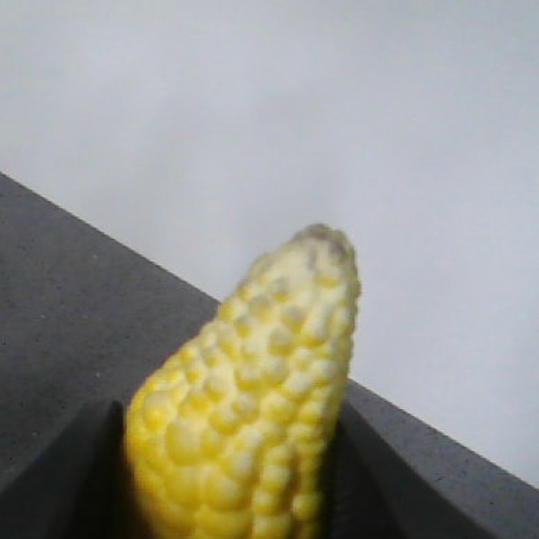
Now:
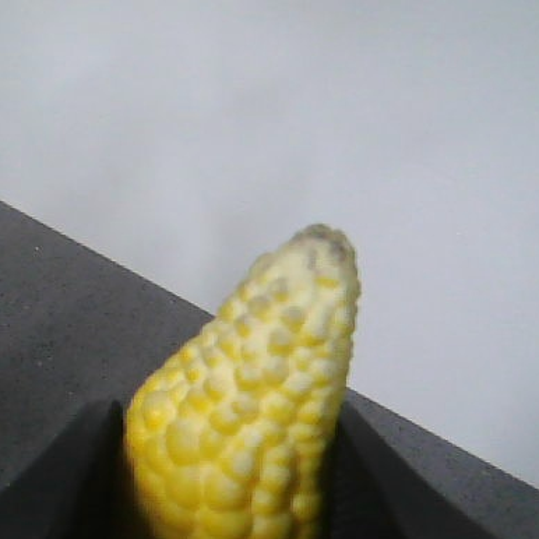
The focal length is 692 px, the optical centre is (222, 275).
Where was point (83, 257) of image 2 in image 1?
[141, 267]
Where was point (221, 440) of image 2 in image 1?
moved
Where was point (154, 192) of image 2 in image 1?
[219, 206]
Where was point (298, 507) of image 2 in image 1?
moved
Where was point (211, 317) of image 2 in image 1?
hidden
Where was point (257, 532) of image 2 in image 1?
moved
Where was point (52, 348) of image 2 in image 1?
[110, 359]
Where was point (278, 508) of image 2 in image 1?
moved
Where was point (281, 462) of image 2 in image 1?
moved
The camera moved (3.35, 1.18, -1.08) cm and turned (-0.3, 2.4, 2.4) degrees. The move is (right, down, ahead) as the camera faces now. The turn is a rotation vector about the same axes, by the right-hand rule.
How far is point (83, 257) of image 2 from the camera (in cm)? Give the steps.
Same point in image 1: (141, 267)
Lens distortion: small
With the camera's turn undone = (141, 267) rotated by (0.3, -2.4, -2.4) degrees = (111, 267)
Parallax in x = 111 − 83 = 28 px
Pixels from centre = 111 − 222 = -111 px
Depth = (focal length × move right − pixels from centre × move ahead) ÷ parallax = (692 × 3.35 − (-111) × (-1.08)) ÷ 28 = (2318.2 − 119.88) ÷ 28 = 2198.32 ÷ 28 = 78.5 cm
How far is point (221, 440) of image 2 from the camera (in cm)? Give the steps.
Same point in image 1: it moved, so can't triangulate
Depth by eye ≈ 9.5 cm
